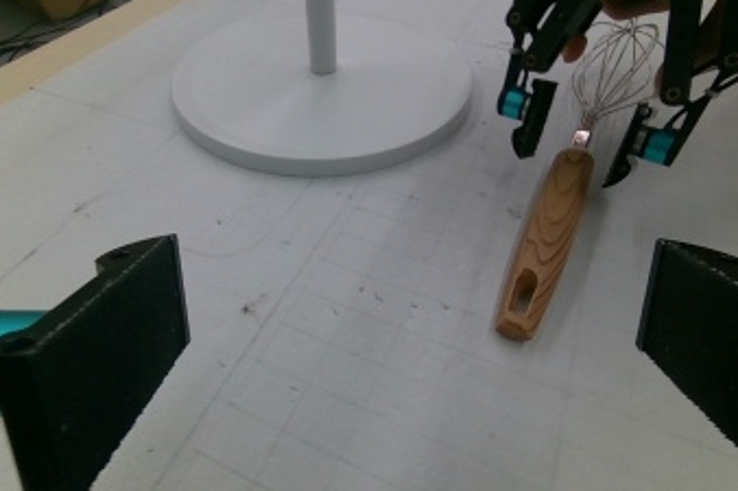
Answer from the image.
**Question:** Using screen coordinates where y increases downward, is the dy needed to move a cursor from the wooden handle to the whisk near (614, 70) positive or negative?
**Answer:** negative

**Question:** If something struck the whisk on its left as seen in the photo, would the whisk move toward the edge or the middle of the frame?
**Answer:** the edge

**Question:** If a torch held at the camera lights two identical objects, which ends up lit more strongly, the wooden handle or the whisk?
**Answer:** the wooden handle

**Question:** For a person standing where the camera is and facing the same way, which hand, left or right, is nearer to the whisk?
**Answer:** right

